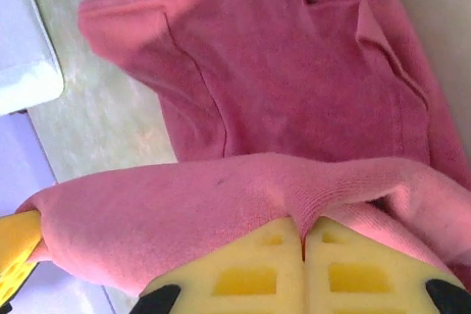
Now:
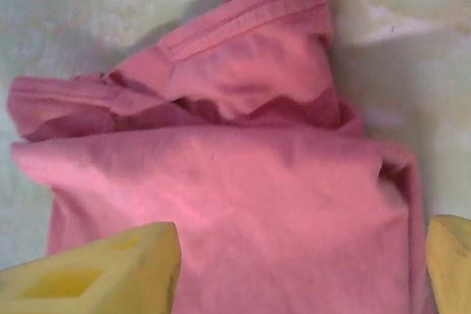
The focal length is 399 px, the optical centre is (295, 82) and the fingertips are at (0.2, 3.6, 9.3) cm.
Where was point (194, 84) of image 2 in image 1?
out of view
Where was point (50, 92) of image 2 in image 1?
[109, 5]
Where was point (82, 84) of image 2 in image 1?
out of view
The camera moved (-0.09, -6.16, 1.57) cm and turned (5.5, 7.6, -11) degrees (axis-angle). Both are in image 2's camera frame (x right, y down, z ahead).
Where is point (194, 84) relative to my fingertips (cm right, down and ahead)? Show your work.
Same point in image 1: out of view, so can't triangulate
Depth by eye ≈ 18.4 cm
Right of the camera = (x − centre x) × depth ÷ focal length = (194 − 295) × 18.4 ÷ 399 = -4.7 cm
Down from the camera = (y − centre y) × depth ÷ focal length = (84 − 82) × 18.4 ÷ 399 = 0.1 cm
From the fingertips = (right, down, depth) − fingertips = (-4.7, 0.1, 18.4) − (0.2, 3.6, 9.3) = (-4.9, -3.5, 9.1) cm
Between the fingers? no
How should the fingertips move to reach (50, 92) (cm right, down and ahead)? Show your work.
Same point in image 1: (109, 5)
Lens distortion: small
Without the rotation = (109, 5) rotated by (-5.5, -7.6, 11) degrees = (61, -1)
Disparity in y = -1 − 92 = -93 px
Pixels from centre = -1 − 82 = -83 px
Depth = (focal length × move down − pixels from centre × move ahead) ÷ disparity = (399 × (-6.16) − (-83) × 1.57) ÷ (-93) = (-2457.84 − (-130.31)) ÷ (-93) = -2327.53 ÷ (-93) = 25.0 cm
Right of the camera ≈ -15.5 cm
Down from the camera ≈ 0.6 cm
From the fingertips = (right, down, depth) − fingertips = (-15.5, 0.6, 25.0) − (0.2, 3.6, 9.3) = (-15.7, -3.0, 15.7) cm
Between the fingers? no
